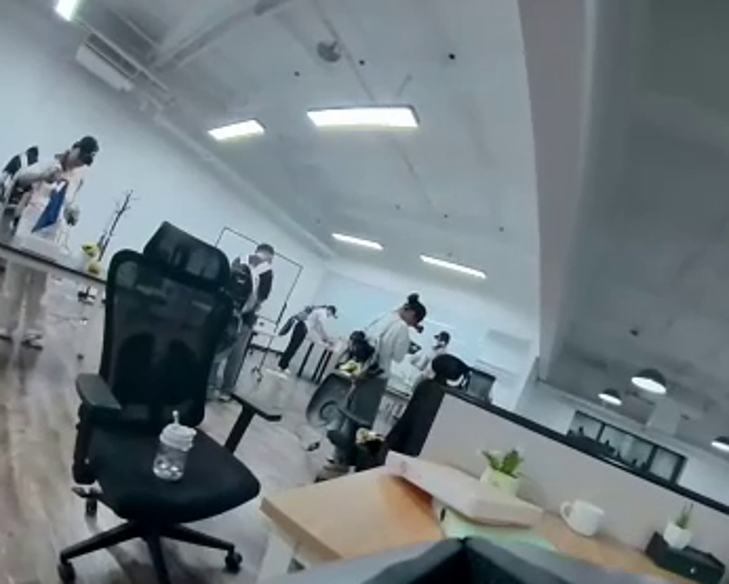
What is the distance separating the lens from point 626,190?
8.242ft

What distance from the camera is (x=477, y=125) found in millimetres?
3224

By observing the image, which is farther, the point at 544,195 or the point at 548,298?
the point at 548,298

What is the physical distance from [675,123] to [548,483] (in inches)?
110.71

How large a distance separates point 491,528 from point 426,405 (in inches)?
28.23

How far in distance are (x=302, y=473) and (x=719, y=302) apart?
16.821 ft

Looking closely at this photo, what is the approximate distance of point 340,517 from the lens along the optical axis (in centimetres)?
43.1

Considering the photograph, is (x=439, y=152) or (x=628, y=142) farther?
(x=439, y=152)

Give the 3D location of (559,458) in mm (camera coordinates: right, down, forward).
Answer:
(638, 543, 820)

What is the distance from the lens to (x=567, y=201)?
149.1 centimetres

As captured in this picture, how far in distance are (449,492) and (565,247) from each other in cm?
194.6

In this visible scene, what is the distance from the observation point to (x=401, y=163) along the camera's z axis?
14.636 ft

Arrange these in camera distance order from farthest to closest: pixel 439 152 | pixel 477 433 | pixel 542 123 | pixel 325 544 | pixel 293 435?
pixel 439 152, pixel 293 435, pixel 542 123, pixel 477 433, pixel 325 544

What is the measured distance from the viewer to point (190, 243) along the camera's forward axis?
128.5 centimetres

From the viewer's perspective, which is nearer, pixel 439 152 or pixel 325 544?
pixel 325 544

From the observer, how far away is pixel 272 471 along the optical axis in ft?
6.778

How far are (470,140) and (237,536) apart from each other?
4.015 metres

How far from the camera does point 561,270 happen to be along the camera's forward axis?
2.160 m

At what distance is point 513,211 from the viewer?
412.9cm

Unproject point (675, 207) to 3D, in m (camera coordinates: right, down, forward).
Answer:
(2.867, -1.059, 2.219)

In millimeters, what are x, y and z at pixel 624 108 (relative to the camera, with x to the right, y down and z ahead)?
(1845, -1599, 1903)

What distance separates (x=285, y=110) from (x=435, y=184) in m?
2.298

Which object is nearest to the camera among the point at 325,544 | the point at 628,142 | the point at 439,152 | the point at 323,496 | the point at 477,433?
the point at 325,544
